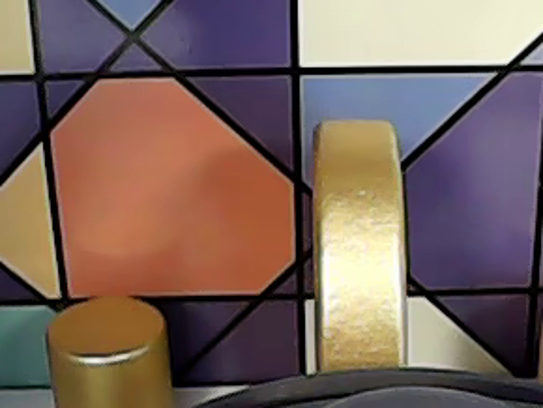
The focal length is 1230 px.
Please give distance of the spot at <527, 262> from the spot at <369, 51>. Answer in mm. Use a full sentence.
The direct distance between the spot at <527, 262> and the spot at <369, 51> works out to 72 millimeters.

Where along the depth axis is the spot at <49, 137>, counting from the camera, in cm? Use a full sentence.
From the lens, the spot at <49, 137> is about 31 centimeters away.

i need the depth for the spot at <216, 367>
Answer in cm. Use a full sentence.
The spot at <216, 367> lies at roughly 34 centimeters from the camera.

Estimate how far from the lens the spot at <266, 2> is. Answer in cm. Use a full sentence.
The z-distance from the camera to the spot at <266, 2> is 29 centimeters.

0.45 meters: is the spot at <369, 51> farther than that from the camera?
No.

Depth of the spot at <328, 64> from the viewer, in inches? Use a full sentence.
Measured from the camera, the spot at <328, 64> is 12 inches away.

